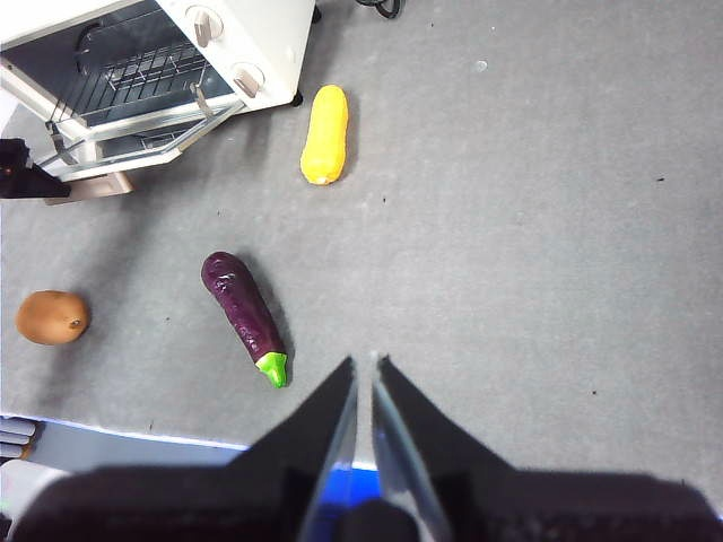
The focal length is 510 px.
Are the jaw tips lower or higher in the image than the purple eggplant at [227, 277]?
In the image, the jaw tips appear lower than the purple eggplant at [227, 277].
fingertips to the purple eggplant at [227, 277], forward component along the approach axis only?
Something like 36.3 centimeters.
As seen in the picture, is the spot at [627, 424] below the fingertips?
Yes.
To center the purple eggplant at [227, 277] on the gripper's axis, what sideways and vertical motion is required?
Go 14.4 centimeters to the left and 12.2 centimeters down.
